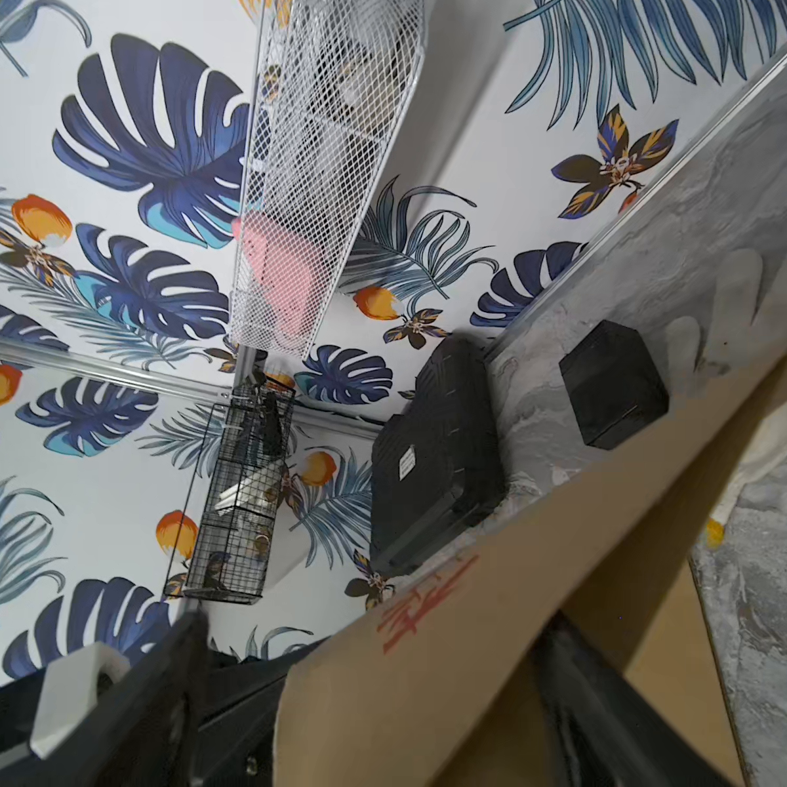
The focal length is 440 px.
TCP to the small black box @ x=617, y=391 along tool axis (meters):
0.30
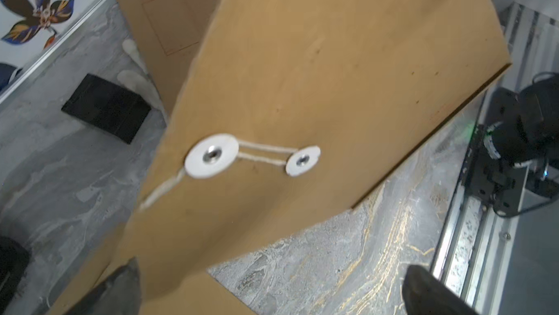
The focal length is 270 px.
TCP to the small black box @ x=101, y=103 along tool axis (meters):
0.33
